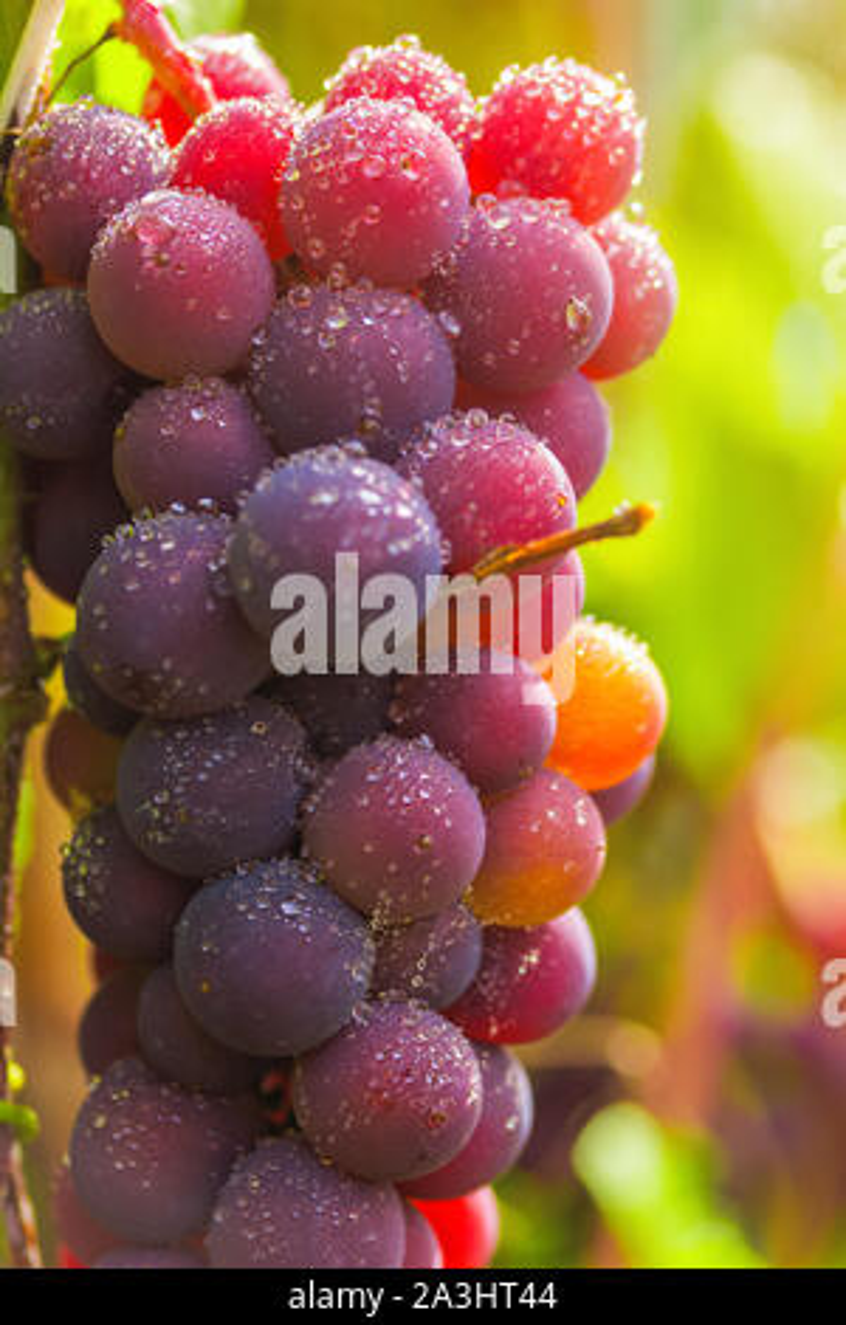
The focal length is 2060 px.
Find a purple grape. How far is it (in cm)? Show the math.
Position in the image: (325, 531)
Opposite edges: (229, 556), (430, 514)
Size in pixels = sqrt((430 - 229)^2 + (556 - 514)^2) = 205 px
Physical size: about 1.5 cm
Distance = focal length * physical size / size in pixels = 2060 * 1.5 / 205 = 15.1 cm
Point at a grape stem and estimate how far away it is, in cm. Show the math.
Position in the image: (565, 542)
Opposite edges: (472, 573), (655, 511)
Size in pixels = sqrt((655 - 472)^2 + (573 - 511)^2) = 193 px
Physical size: about 1.5 cm
Distance = focal length * physical size / size in pixels = 2060 * 1.5 / 193 = 16.0 cm
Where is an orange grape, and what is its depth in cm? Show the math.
Position in the image: (607, 709)
Opposite edges: (596, 790), (618, 627)
Size in pixels = sqrt((618 - 596)^2 + (790 - 627)^2) = 164 px
Physical size: about 1.5 cm
Distance = focal length * physical size / size in pixels = 2060 * 1.5 / 164 = 18.8 cm
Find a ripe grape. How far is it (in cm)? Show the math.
Position in the image: (351, 367)
Opposite edges: (249, 370), (452, 365)
Size in pixels = sqrt((452 - 249)^2 + (370 - 365)^2) = 203 px
Physical size: about 1.6 cm
Distance = focal length * physical size / size in pixels = 2060 * 1.6 / 203 = 16.2 cm
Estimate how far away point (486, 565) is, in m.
0.160
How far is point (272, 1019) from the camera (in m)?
0.159
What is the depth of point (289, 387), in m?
0.162
